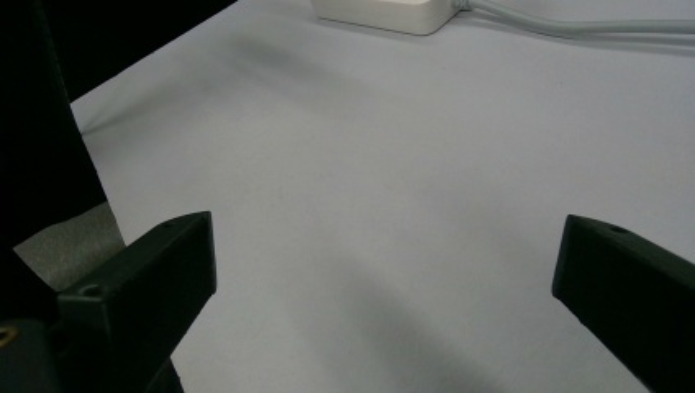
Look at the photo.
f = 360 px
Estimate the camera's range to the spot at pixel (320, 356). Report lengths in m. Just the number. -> 0.159
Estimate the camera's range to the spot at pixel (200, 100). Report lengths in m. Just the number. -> 0.359
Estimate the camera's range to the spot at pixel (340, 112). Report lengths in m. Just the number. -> 0.270
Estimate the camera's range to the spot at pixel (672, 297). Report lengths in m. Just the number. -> 0.061
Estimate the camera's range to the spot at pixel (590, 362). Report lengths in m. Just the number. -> 0.126
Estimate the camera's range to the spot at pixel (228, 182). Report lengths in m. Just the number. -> 0.260
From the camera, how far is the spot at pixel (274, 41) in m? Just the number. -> 0.392
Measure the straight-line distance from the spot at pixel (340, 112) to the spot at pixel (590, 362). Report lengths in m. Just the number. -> 0.211
